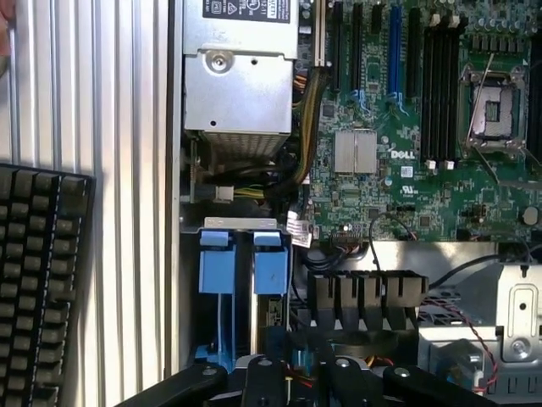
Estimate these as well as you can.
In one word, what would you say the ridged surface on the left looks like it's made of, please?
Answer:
Metal
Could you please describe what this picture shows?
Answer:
It shows an overhead view of an opened computer with its internal parts exposed, next to a keyboard on a ridged surface, with black gripper parts at the bottom edge.
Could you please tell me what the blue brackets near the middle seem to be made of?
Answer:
They seem to be made of plastic.
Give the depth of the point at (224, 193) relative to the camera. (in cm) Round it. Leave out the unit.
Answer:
25
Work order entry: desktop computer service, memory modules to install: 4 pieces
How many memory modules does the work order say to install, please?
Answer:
4 pieces
